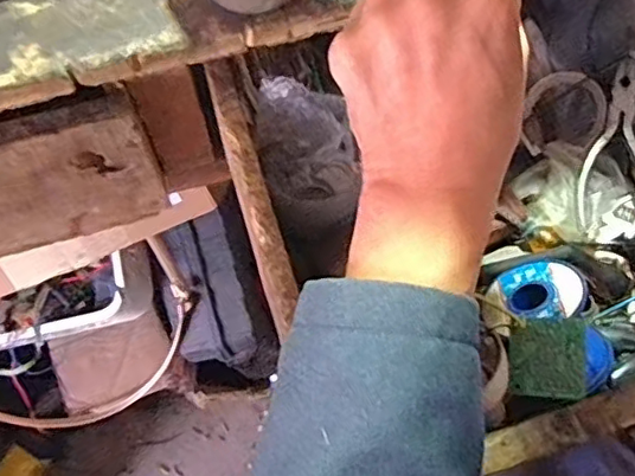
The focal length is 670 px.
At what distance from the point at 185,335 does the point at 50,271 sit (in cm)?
17.6

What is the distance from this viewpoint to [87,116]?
398 millimetres

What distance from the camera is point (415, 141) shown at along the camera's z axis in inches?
11.80

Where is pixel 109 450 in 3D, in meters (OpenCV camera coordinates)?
(-0.317, 0.324, 1.028)

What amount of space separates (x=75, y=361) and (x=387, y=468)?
721mm

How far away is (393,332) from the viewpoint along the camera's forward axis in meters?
0.283

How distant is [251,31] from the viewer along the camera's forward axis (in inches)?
13.26

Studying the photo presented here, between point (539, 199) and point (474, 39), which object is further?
point (539, 199)

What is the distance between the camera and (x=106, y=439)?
40.61 inches

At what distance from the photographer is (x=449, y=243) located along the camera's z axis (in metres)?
0.292

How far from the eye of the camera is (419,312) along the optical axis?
284mm

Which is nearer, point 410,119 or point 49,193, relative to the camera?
point 410,119

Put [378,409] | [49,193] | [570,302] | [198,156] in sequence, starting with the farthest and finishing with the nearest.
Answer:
1. [198,156]
2. [49,193]
3. [570,302]
4. [378,409]

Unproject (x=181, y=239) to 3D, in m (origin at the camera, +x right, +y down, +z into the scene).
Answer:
(-0.163, 0.002, 0.809)

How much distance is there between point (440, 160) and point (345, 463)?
135mm

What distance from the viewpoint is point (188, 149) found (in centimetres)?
50.6

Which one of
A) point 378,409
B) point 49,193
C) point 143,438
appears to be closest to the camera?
point 378,409

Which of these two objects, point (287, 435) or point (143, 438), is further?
point (143, 438)

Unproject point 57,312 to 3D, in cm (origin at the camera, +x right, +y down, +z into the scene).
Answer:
(-31.8, 9.1, 82.5)

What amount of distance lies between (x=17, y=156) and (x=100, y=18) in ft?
0.374

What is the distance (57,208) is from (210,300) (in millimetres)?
380

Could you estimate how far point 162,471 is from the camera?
3.386 feet
